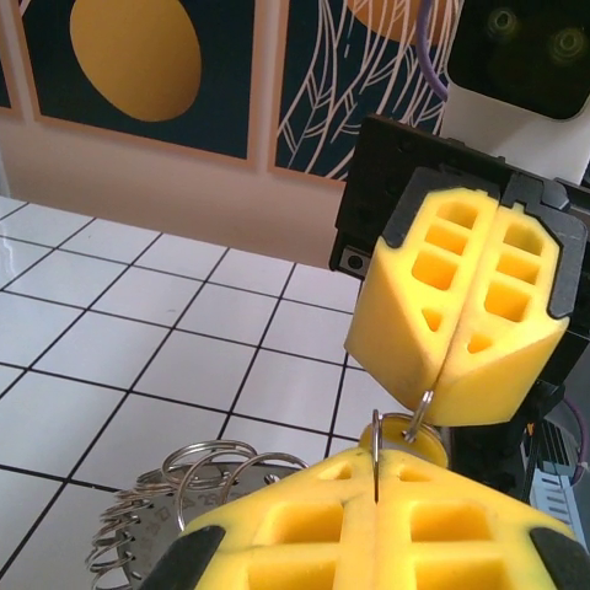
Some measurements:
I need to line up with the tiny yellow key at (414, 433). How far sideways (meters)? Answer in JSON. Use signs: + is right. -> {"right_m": 0.01}
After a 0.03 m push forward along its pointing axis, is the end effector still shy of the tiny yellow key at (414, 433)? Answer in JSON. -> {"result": false}
